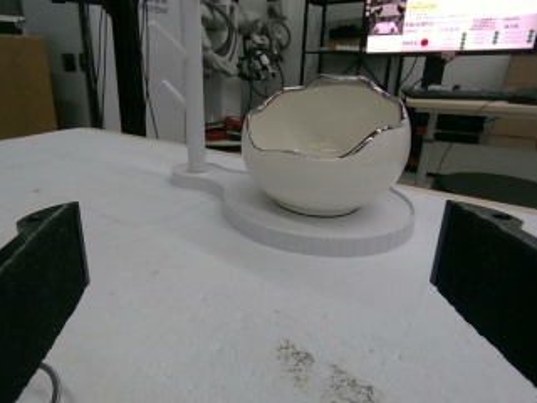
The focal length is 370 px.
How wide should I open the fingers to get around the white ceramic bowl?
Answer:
4.9 inches
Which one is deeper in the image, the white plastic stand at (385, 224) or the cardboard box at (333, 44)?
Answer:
the cardboard box
